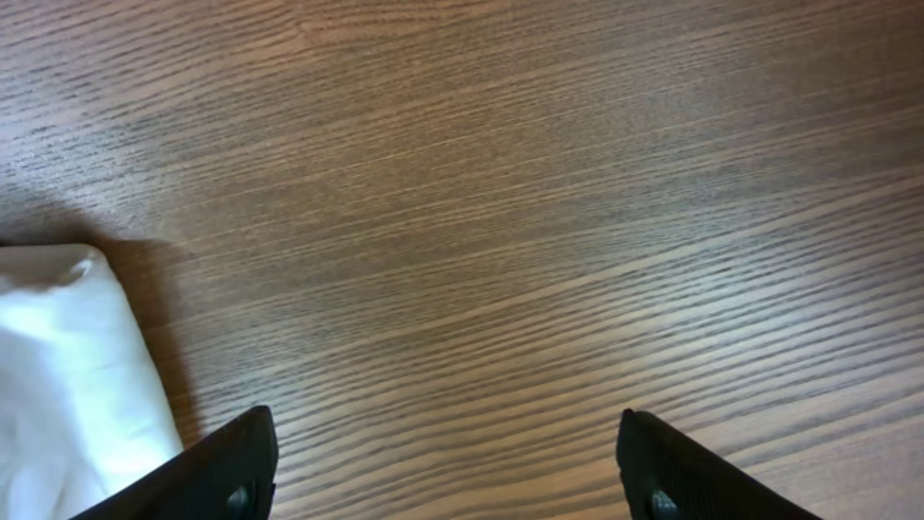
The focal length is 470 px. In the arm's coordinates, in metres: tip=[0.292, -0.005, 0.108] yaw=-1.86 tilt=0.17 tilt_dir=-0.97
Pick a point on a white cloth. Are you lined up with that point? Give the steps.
White cloth: at (88, 431)
Going straight down, the gripper lands at: (429, 259)
Error right in the picture ~ -0.141 m
Error up in the picture ~ -0.063 m
Picture right, in the arm's axes = (cos(yaw), sin(yaw)) = (cos(-1.86), sin(-1.86)) = (-0.285, -0.958)
Picture up, in the arm's axes = (-sin(yaw), cos(yaw)) = (0.958, -0.285)
Move = error right * picture right + error up * picture up = -0.141 * (-0.285, -0.958) + (-0.063) * (0.958, -0.285) = (-0.020, 0.153) m
New position = tip + move = (0.292, -0.005) + (-0.020, 0.153) = (0.272, 0.148) m
Length of the move = sqrt((-0.020)**2 + 0.153**2) = 0.154 m
Lined up (within 0.02 m)? 0.154 >= 0.02, so no
